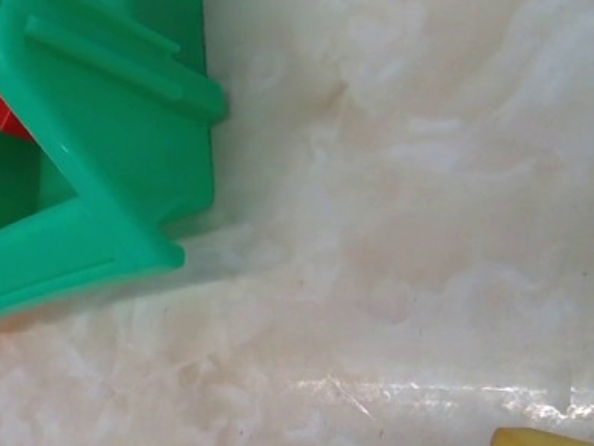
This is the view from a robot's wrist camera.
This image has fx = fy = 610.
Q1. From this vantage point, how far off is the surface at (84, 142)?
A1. approx. 14.2 centimetres

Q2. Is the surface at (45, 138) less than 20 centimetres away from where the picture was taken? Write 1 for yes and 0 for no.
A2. 1

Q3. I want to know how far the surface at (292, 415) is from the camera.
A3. approx. 15.8 centimetres

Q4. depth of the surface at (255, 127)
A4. approx. 18.6 centimetres

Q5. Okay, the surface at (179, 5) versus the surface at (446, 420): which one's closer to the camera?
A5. the surface at (446, 420)

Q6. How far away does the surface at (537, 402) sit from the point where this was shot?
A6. approx. 12.3 centimetres

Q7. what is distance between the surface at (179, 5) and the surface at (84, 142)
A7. approx. 7.9 centimetres

